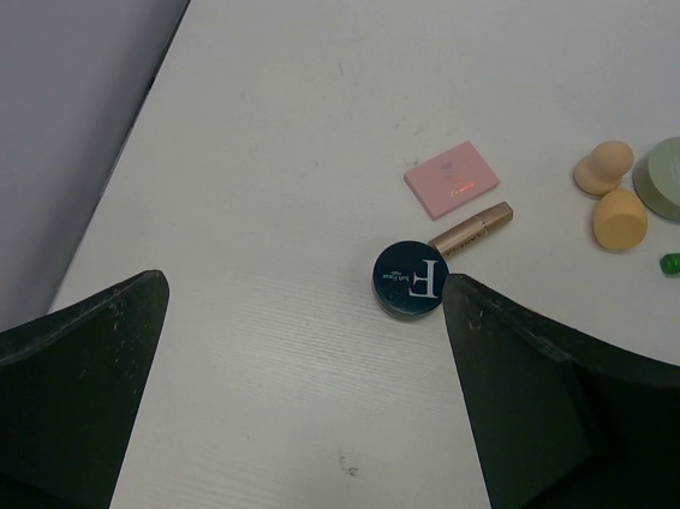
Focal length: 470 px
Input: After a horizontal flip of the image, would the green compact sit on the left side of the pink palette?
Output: yes
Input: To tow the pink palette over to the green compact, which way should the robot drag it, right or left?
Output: right
